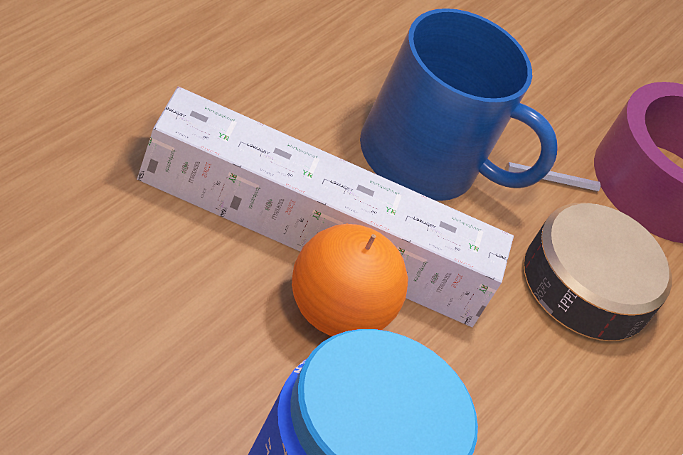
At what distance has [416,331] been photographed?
2.587 ft

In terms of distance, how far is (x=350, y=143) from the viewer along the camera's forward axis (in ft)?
2.861

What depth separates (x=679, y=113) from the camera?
37.26 inches

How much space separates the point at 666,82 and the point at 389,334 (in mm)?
407

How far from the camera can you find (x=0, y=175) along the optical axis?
76.5 centimetres

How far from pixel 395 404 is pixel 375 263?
6.02 inches

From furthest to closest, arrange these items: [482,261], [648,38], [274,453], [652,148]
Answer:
1. [648,38]
2. [652,148]
3. [482,261]
4. [274,453]

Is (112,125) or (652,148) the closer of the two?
(112,125)

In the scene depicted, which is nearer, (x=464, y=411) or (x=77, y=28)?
(x=464, y=411)

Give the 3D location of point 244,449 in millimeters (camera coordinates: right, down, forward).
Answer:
(-49, 112, 701)

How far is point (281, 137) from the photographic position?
0.791 m

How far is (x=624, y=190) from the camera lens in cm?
90.4

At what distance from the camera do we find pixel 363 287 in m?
0.727

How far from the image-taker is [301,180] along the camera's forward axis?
77.3 cm

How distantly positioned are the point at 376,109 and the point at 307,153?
8.3 cm

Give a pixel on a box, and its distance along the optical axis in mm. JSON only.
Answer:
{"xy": [319, 198], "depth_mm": 769}

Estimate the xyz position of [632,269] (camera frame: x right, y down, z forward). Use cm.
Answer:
(17.3, 2.5, 82.7)

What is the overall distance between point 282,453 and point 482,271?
0.738 feet
